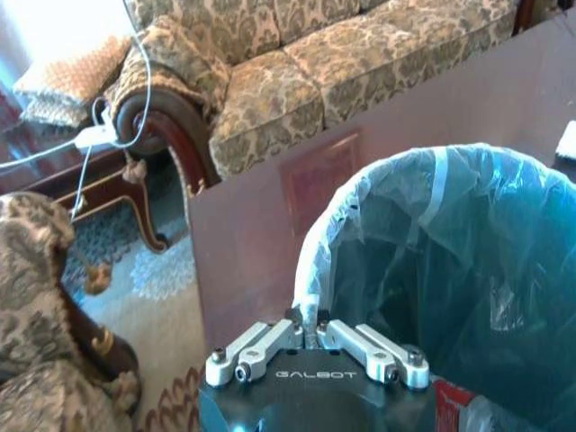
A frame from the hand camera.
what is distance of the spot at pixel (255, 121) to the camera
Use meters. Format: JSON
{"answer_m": 1.312}

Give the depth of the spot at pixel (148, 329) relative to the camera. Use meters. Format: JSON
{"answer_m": 1.331}

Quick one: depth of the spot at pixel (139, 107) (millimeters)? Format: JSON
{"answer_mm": 1150}

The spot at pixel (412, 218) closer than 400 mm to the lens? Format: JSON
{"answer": true}

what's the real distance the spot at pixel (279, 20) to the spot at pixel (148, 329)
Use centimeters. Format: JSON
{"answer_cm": 145.3}

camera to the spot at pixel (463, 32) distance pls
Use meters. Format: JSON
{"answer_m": 1.460}

